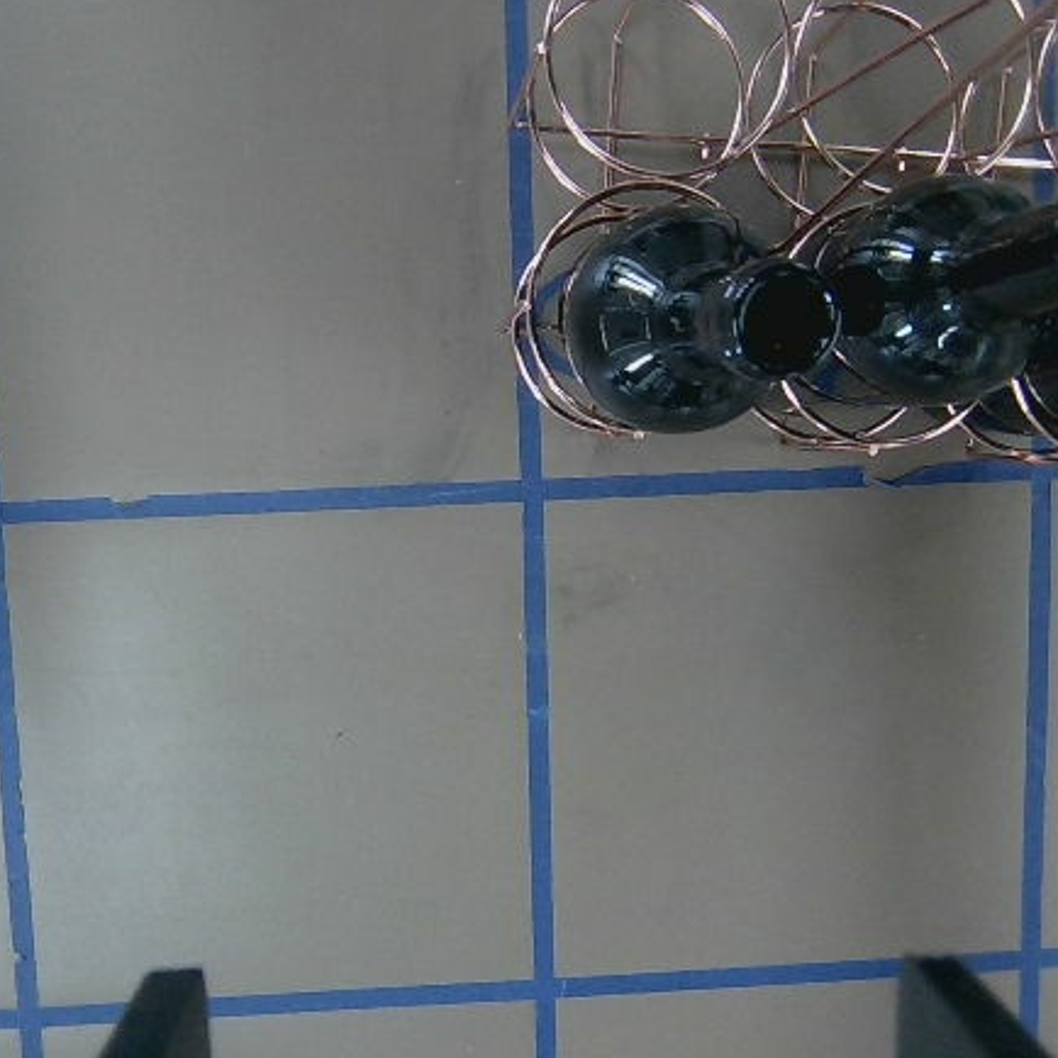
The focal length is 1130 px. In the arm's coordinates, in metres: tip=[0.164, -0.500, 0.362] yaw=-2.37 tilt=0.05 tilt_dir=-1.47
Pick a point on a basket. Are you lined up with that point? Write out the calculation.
Basket: pixel (652, 86)
Where the gripper would land: (465, 655)
Offset right in the picture ≈ 0.087 m
Offset up in the picture ≈ 0.252 m
Picture right, in the arm's axes = (cos(yaw), sin(yaw)) = (cos(-2.37), sin(-2.37)) = (-0.717, -0.697)
Picture up, in the arm's axes = (-sin(yaw), cos(yaw)) = (0.697, -0.717)
Move = offset right × picture right + offset up × picture up = 0.087 × (-0.717, -0.697) + 0.252 × (0.697, -0.717) = (0.113, -0.241) m
Goal = tip + move = (0.164, -0.500) + (0.113, -0.241) = (0.277, -0.741) m
Length of the move = √(0.113² + (-0.241)²) = 0.266 m
Lined up (within 0.02 m)? 0.266 ≥ 0.02, so no
